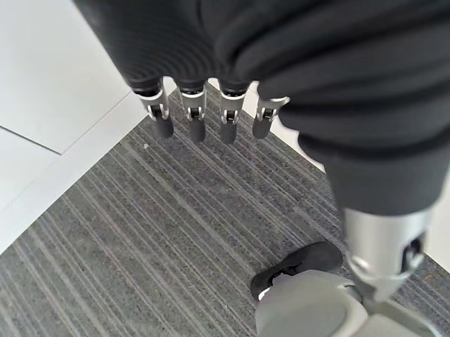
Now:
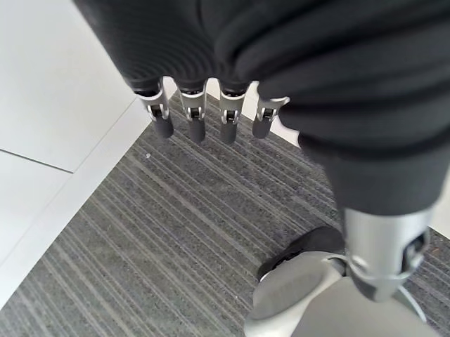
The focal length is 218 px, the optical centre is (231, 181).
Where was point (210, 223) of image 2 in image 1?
[206, 225]
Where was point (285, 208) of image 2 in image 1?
[285, 219]
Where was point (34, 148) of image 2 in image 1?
[21, 122]
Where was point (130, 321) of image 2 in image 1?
[107, 322]
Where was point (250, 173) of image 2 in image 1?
[253, 178]
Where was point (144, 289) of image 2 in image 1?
[126, 289]
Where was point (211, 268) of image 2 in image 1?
[202, 273]
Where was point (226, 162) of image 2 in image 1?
[229, 164]
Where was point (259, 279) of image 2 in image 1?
[254, 291]
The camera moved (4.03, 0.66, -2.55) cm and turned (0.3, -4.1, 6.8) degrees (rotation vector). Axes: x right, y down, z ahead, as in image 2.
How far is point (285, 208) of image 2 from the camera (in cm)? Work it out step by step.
Match in image 1: (285, 219)
Lens distortion: small
With the camera's turn undone = (285, 219) rotated by (-0.3, 4.1, -6.8) degrees = (306, 213)
Shift in x = 306 - 285 = 21 px
Pixels from centre = 306 - 231 = 75 px
Depth = (focal length * move right - pixels from centre * move ahead) / shift = (218 * 4.03 - 75 * (-2.55)) / 21 = (878.54 - (-191.25)) / 21 = 1069.79 / 21 = 50.9 cm
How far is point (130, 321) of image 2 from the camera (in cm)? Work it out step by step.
Match in image 1: (107, 322)
Lens distortion: small
With the camera's turn undone = (107, 322) rotated by (-0.3, 4.1, -6.8) degrees = (143, 331)
Shift in x = 143 - 130 = 13 px
Pixels from centre = 143 - 231 = -88 px
Depth = (focal length * move right - pixels from centre * move ahead) / shift = (218 * 4.03 - (-88) * (-2.55)) / 13 = (878.54 - 224.4) / 13 = 654.14 / 13 = 50.3 cm
